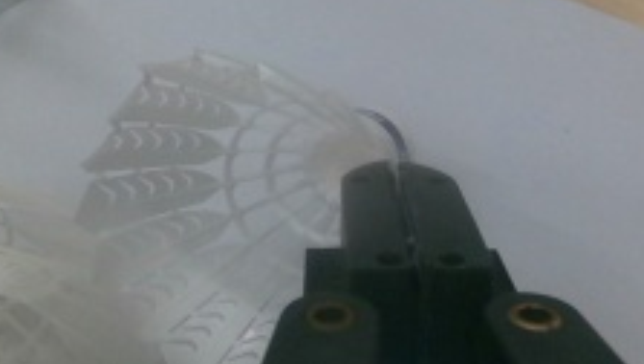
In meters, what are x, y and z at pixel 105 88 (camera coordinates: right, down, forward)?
(-0.079, -0.034, 0.230)

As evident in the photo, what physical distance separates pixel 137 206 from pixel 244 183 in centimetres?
3.4

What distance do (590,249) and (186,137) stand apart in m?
0.127

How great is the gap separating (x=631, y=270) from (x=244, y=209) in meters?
0.116

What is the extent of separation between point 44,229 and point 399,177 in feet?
0.369

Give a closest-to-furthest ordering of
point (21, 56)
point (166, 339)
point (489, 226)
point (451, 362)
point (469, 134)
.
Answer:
point (451, 362), point (166, 339), point (489, 226), point (469, 134), point (21, 56)

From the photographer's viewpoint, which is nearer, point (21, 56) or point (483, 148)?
point (483, 148)

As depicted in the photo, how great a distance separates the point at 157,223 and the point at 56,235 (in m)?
0.030

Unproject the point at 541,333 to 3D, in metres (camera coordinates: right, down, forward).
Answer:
(0.024, 0.016, 0.067)

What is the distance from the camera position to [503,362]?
0.214 feet

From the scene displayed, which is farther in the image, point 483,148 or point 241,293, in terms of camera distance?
point 483,148

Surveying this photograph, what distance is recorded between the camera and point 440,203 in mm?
102

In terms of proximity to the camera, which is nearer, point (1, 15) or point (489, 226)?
point (489, 226)

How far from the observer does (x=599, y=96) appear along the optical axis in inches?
9.08

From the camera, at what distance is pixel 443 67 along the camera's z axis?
0.239 metres

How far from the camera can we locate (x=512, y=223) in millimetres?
196

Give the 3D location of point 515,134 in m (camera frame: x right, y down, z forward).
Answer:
(0.068, -0.017, 0.219)

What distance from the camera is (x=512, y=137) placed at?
0.716 feet

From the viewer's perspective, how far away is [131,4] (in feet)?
0.852

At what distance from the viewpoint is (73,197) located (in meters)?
0.199

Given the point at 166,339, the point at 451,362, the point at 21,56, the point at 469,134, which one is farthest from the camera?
the point at 21,56

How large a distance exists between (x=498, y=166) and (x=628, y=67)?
0.078m

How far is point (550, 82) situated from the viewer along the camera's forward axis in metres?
0.235
